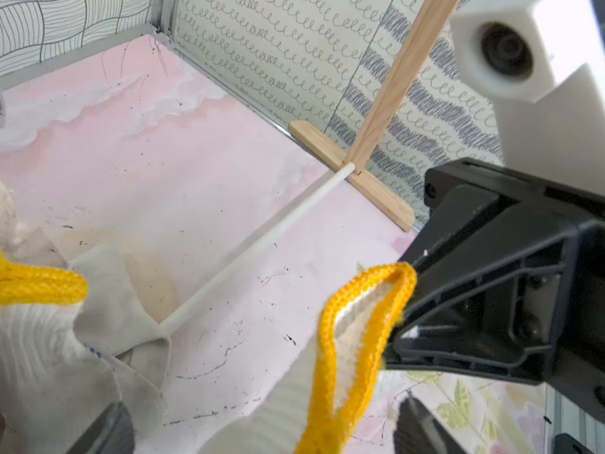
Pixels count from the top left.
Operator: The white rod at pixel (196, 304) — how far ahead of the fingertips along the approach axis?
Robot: ~0.225m
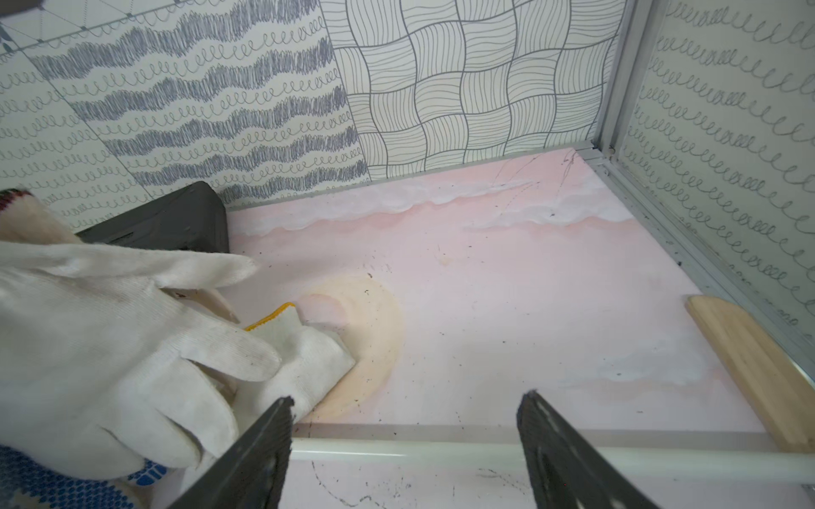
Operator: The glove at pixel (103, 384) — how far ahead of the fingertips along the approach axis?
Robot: ~0.058m
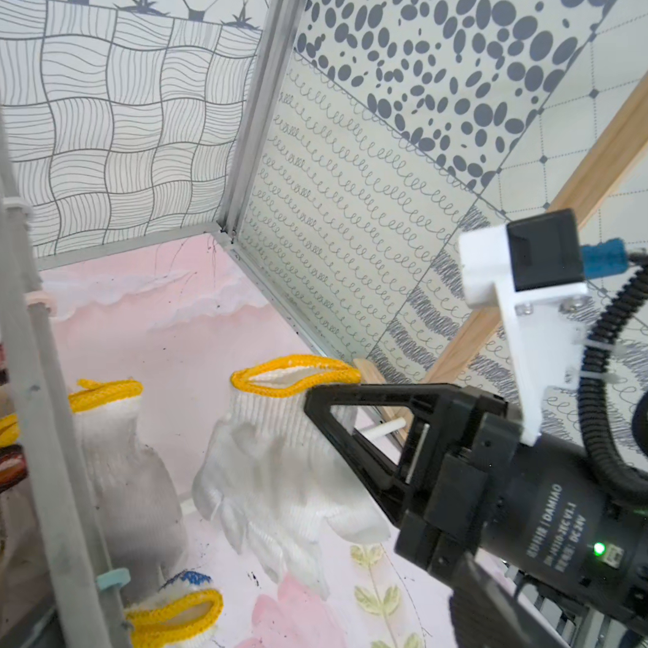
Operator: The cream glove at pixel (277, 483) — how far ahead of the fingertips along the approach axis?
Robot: ~0.138m
